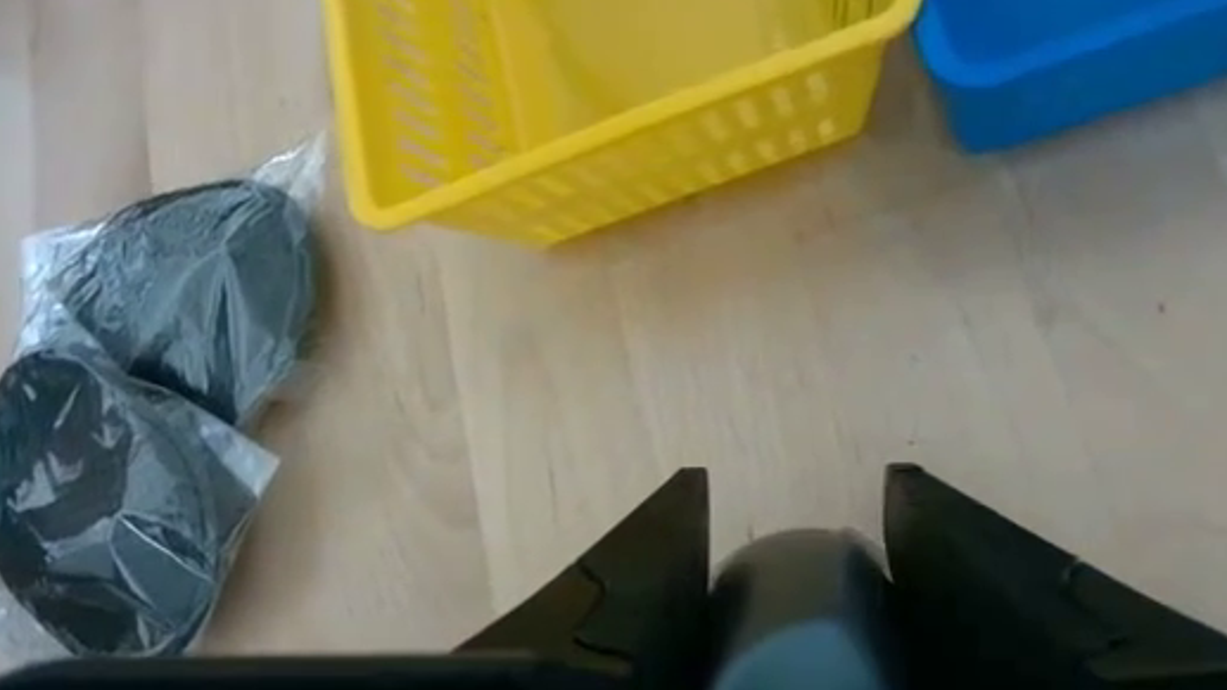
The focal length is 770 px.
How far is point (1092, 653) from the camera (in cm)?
5.8
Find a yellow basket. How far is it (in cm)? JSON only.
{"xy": [620, 138], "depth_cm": 14.3}
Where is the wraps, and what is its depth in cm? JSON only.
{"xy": [148, 387], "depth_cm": 20.3}
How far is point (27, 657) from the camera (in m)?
0.212
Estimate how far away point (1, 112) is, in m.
0.256
